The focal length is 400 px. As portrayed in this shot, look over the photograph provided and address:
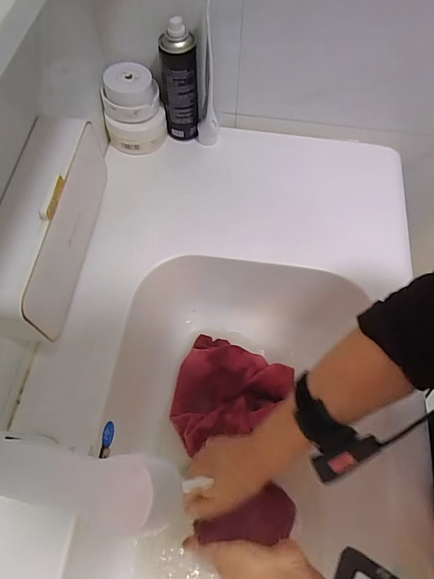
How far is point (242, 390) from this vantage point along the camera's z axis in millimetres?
584

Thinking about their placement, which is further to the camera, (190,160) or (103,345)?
(190,160)

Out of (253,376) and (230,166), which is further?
(230,166)

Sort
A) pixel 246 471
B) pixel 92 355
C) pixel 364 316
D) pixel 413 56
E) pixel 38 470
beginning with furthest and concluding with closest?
pixel 413 56
pixel 92 355
pixel 246 471
pixel 364 316
pixel 38 470

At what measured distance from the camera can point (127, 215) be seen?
2.066 ft

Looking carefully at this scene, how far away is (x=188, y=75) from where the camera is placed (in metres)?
0.570

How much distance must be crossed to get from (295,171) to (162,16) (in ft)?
0.994

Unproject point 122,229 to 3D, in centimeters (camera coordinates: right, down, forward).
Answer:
(-14.8, -9.3, 62.7)

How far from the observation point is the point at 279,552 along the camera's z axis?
401 millimetres

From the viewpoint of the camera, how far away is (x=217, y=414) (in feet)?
1.870

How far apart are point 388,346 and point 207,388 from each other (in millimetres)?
295

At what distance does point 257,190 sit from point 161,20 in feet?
0.921

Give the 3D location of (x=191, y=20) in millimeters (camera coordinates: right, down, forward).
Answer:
(-35, -364, 547)

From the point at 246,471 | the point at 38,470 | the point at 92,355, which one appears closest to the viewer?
the point at 38,470

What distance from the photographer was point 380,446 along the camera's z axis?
0.406 meters

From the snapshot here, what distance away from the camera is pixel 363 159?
687 millimetres

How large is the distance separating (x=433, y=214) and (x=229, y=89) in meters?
0.421

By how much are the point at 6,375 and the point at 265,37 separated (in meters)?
0.590

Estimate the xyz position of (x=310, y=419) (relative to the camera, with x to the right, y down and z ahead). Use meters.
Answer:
(0.099, 0.138, 0.418)

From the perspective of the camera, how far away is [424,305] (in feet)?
1.103

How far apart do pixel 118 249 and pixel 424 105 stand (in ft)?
1.800

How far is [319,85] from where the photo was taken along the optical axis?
2.124 ft

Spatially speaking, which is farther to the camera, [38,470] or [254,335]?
[254,335]
